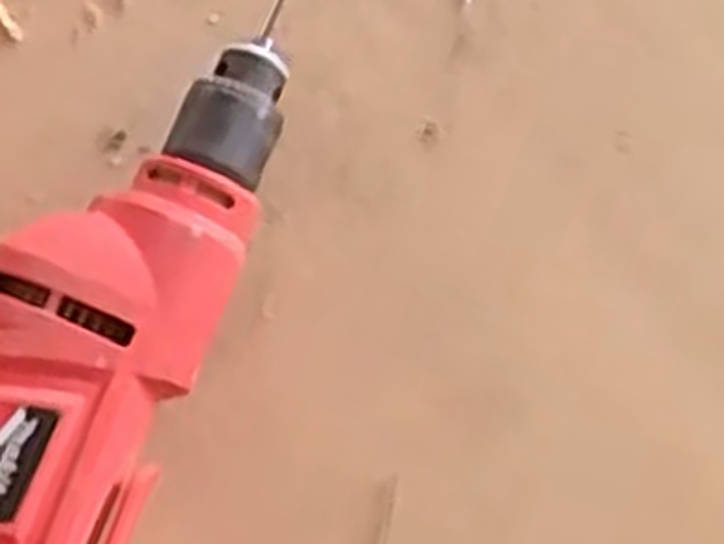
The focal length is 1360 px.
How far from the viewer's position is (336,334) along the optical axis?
472 millimetres

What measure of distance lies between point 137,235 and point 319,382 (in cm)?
9.3

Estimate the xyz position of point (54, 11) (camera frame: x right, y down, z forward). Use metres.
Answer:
(-0.112, -0.094, 0.479)

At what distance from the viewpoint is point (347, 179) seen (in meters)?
0.480

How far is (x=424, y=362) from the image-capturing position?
471 mm

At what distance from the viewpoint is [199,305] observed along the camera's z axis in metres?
0.410

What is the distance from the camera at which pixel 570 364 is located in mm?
475

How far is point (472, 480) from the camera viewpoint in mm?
465

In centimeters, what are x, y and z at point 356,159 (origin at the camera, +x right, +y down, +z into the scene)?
(-0.3, -4.0, 48.3)

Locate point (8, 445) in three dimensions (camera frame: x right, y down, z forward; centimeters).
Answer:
(-10.1, 4.9, 38.4)

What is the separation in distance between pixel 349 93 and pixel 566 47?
0.084 m

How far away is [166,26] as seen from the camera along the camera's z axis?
484 mm

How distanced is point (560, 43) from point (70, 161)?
7.26 inches

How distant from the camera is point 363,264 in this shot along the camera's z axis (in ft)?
1.560

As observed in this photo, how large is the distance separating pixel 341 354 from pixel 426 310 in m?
0.033
